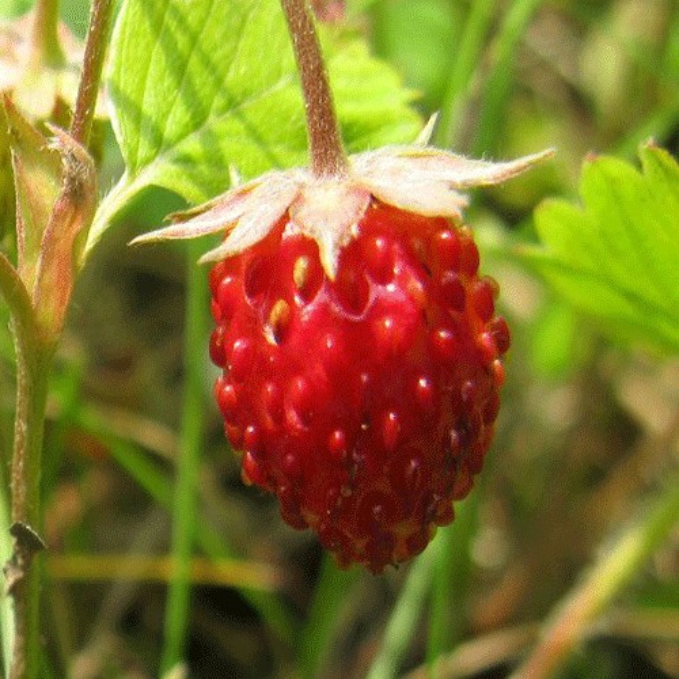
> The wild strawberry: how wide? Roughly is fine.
A grasp on the wild strawberry requires a jaw opening of about 0.01 m.
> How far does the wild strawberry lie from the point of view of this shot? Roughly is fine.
The image puts the wild strawberry at a depth of 0.08 m.
